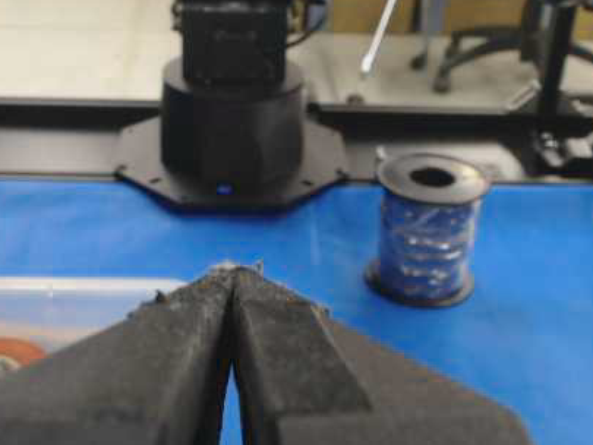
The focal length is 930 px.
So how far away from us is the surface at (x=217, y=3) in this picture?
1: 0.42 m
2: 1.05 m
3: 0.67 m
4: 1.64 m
3
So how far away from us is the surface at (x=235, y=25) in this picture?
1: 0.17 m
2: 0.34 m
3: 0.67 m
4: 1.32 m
3
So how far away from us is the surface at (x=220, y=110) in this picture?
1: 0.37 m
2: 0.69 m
2
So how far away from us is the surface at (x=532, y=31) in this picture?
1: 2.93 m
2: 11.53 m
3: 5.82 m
1
